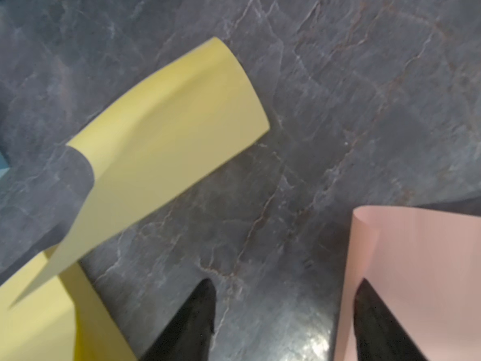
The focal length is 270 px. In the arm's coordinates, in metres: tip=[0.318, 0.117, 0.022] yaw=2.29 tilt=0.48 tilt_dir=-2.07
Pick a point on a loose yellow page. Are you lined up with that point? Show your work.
Loose yellow page: at (164, 140)
Spot straight below the gripper: (287, 281)
Gap right in the picture: about -0.050 m
Gap up in the picture: about 0.051 m
Picture right, in the arm's axes = (cos(yaw), sin(yaw)) = (cos(2.29), sin(2.29)) = (-0.659, 0.752)
Picture up, in the arm's axes = (-sin(yaw), cos(yaw)) = (-0.752, -0.659)
Move = gap right * picture right + gap up * picture up = -0.050 * (-0.659, 0.752) + 0.051 * (-0.752, -0.659) = (-0.005, -0.071) m
New position = tip + move = (0.318, 0.117) + (-0.005, -0.071) = (0.313, 0.046) m
Length of the move = sqrt((-0.005)^2 + (-0.071)^2) = 0.071 m
Lined up (within 0.02 m)? 0.071 >= 0.02, so no
